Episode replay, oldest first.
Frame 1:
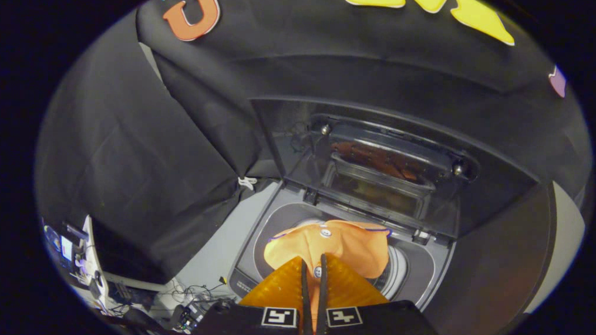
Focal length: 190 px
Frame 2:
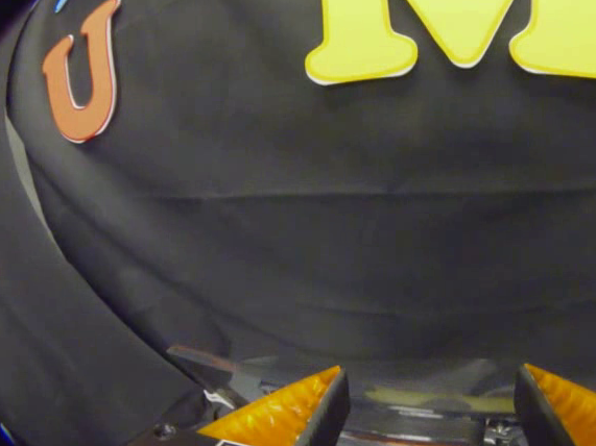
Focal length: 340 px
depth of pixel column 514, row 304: 49.7 centimetres
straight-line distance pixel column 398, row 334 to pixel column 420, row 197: 44.3 centimetres
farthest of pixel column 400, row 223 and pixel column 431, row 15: Pixel column 400, row 223
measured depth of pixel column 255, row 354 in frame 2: 101.4 centimetres
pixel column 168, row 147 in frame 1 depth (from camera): 77.4 centimetres
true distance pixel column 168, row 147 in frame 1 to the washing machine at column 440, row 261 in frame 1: 109.5 centimetres
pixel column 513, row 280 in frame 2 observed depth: 45.6 centimetres
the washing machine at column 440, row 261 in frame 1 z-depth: 20.8 centimetres
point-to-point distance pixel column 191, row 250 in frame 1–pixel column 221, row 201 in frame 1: 48.4 centimetres
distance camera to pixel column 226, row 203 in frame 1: 120.1 centimetres
